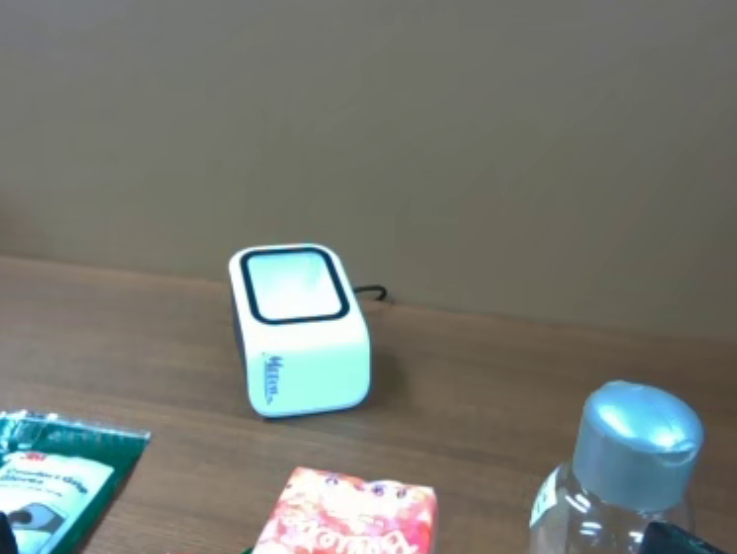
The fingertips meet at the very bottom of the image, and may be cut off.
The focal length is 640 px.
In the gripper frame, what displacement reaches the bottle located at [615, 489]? 0.080 m right, 0.046 m down, 0.069 m forward.
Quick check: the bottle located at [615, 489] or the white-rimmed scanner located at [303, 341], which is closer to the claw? The bottle.
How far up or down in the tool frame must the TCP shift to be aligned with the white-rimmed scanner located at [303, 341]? 0.128 m down.
